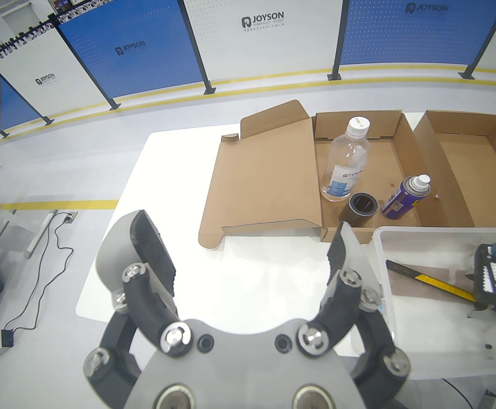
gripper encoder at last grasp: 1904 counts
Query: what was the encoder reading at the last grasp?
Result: 1904 counts
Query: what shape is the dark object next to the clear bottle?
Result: Cylindrical
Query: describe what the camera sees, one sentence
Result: A gripper is over a white table with an open cardboard box holding a clear bottle, a dark cylinder and a blue-purple can, next to a white plastic bin with tools, with blue and white Joyson panels behind.
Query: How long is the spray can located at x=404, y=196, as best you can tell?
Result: Around 113 millimetres, longest side.
